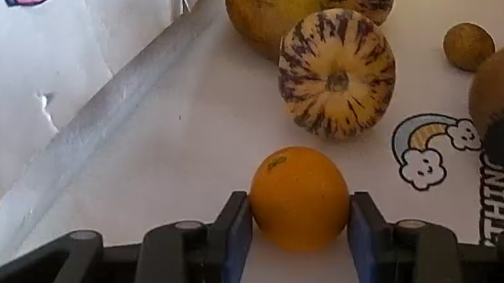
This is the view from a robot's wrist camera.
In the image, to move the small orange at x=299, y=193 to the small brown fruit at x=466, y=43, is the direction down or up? up
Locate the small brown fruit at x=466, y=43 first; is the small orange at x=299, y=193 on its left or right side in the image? left
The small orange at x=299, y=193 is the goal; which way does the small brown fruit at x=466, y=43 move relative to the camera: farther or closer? closer
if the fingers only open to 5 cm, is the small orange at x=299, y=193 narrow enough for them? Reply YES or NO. YES
